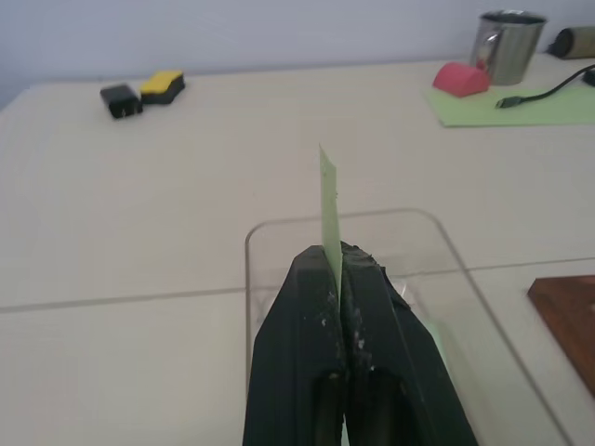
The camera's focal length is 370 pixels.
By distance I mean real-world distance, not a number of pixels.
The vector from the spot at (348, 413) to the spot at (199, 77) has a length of 536 millimetres.
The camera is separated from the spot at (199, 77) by 517 millimetres.
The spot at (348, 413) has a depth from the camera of 61 millimetres.
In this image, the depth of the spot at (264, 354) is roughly 61 millimetres.
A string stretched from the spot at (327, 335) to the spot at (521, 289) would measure 205 millimetres.
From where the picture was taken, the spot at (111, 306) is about 221 millimetres away.
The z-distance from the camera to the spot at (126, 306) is 219 millimetres.
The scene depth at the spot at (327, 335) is 60 millimetres.
